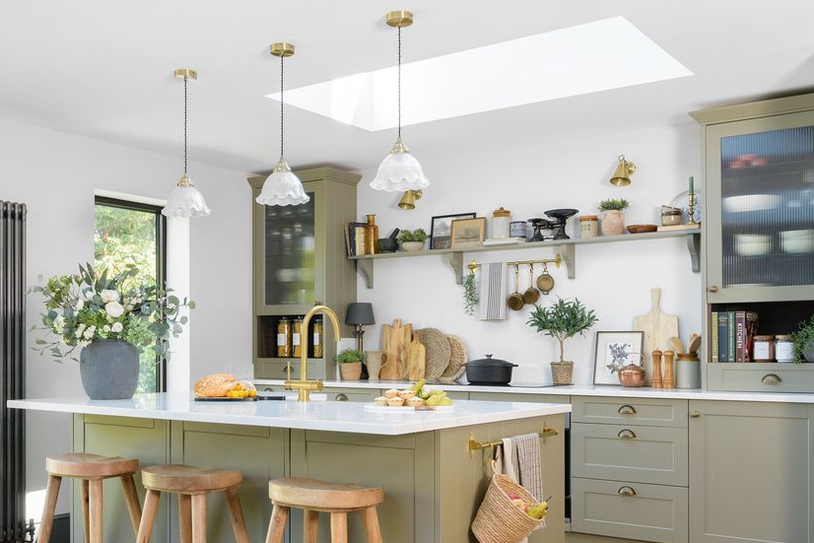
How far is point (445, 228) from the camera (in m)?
6.211
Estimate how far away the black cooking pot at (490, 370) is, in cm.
543.4
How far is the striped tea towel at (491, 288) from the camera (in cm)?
593.0
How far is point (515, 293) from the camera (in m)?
5.875
